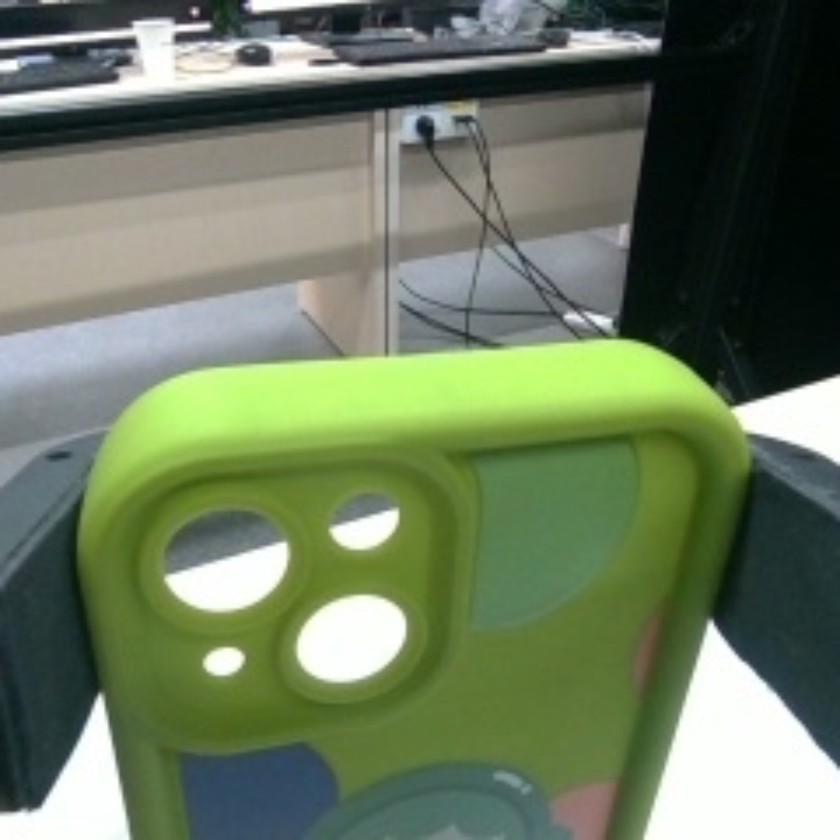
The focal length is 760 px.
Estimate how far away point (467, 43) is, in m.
1.624
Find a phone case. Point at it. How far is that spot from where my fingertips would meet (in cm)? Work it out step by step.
Where the fingertips would meet: pixel (419, 471), depth ≈ 11.4 cm
Phone case: pixel (404, 680), depth ≈ 8.9 cm
Forward = object depth - fingertip depth = 8.9 - 11.4 = -2.5 cm
Right of the fingertips ≈ -0.4 cm
Down from the fingertips ≈ 2.3 cm
Total distance = √(forward² + right² + down²) = √((-2.5)² + (-0.4)² + 2.3²) = 3.4 cm
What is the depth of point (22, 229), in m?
1.416
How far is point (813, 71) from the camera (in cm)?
119.6
